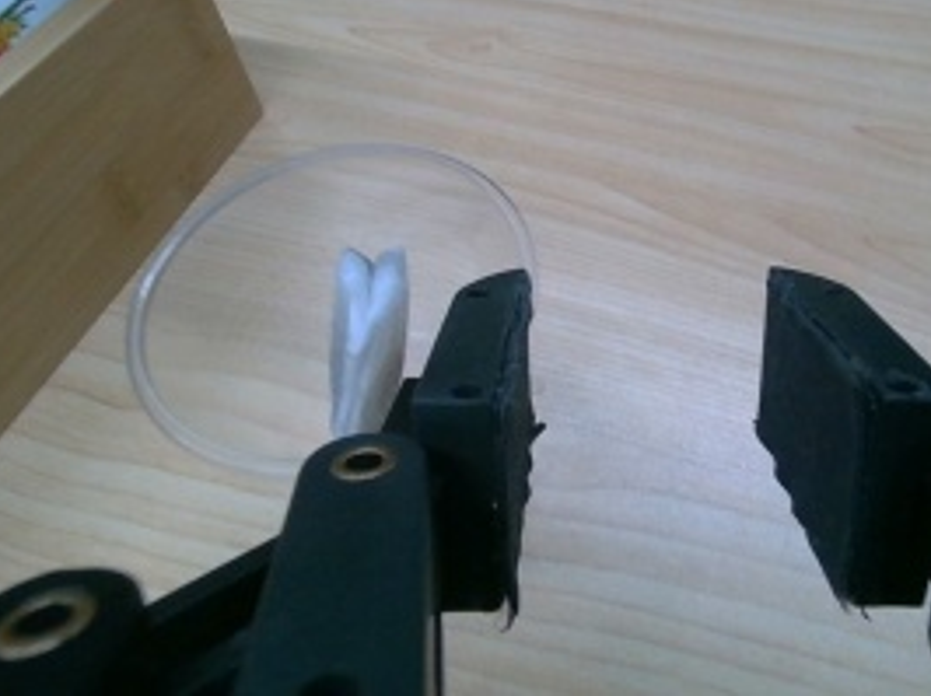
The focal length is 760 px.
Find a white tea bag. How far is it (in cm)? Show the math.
Pixel: (365, 316)
Endpoints: (334, 342), (404, 342)
Span in the image = 404 − 334 = 70 px
Physical span ≈ 1.3 cm
Distance from the camera = focal length × physical span ÷ span in the image = 760 × 1.3 ÷ 70 = 14.1 cm
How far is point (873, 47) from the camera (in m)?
0.318
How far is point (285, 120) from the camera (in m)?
0.298
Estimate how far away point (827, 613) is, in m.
0.187
